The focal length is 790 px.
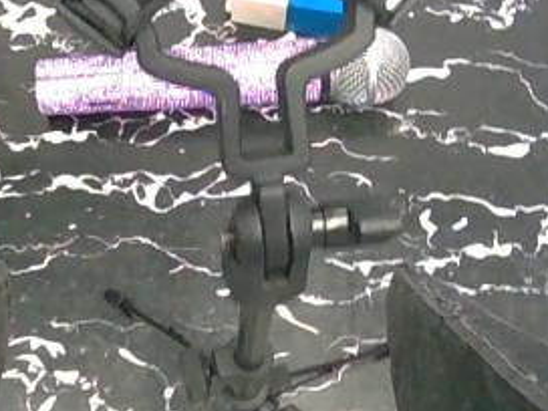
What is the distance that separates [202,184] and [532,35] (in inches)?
10.08

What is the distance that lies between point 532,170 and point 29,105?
336 millimetres

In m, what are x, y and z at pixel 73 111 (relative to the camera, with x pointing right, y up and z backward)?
(-0.131, 0.061, -0.506)

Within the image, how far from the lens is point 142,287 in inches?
18.98

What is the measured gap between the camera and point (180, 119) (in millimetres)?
526

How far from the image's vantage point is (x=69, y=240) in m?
0.490

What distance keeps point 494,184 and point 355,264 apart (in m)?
0.107

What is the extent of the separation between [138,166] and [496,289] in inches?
9.32

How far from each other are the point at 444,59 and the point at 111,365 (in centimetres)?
30.2

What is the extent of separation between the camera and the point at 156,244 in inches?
19.41

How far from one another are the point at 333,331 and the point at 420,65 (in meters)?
0.196

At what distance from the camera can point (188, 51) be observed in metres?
0.537

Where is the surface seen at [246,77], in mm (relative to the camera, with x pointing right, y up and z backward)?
(-18, 80, -492)

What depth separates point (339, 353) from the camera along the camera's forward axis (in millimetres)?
476

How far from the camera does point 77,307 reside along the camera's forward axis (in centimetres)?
47.6

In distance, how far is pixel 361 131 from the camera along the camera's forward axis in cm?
53.0

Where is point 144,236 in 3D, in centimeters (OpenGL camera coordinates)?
(-8.2, -1.9, -49.4)

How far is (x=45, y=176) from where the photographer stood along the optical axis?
50.6 centimetres
